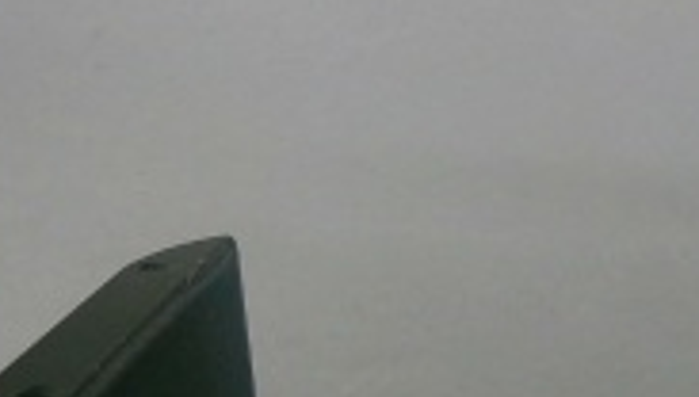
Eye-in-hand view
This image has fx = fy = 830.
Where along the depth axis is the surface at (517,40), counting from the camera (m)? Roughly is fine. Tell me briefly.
Estimated at 0.21m.
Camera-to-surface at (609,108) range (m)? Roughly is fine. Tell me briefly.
Its depth is about 0.19m.
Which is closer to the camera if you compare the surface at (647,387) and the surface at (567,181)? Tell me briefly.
The surface at (647,387) is closer to the camera.
